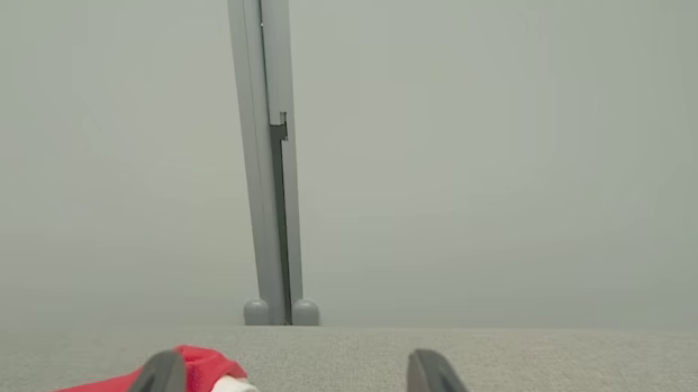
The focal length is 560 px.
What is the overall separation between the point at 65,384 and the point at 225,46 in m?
0.47

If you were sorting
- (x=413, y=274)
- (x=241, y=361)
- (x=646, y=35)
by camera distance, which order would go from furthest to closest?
(x=413, y=274) → (x=646, y=35) → (x=241, y=361)

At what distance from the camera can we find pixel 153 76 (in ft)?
2.38

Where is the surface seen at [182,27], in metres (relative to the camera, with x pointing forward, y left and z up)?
(0.710, 0.204, 0.201)

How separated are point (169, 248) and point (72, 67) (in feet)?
0.87

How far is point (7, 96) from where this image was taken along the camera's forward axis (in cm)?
73.6

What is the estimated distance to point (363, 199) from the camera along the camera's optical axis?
76.2 cm

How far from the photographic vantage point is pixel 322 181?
2.490ft

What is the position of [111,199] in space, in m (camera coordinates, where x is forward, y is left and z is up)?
(0.771, 0.336, -0.002)

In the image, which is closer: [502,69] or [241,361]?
[241,361]

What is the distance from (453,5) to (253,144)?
0.28 m

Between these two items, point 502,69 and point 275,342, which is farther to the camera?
point 502,69

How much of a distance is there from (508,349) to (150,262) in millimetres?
555

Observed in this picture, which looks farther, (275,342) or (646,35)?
(646,35)

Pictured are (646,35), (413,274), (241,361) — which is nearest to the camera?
(241,361)

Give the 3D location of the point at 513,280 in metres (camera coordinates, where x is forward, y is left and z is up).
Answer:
(0.785, -0.223, -0.117)

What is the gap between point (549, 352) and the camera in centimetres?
43.2

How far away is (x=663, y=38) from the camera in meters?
0.70

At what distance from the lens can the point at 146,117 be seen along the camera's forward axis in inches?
29.16

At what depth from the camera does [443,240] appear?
774 mm

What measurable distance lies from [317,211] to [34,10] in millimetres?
433

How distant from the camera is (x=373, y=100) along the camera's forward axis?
727mm

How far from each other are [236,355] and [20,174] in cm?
53.5
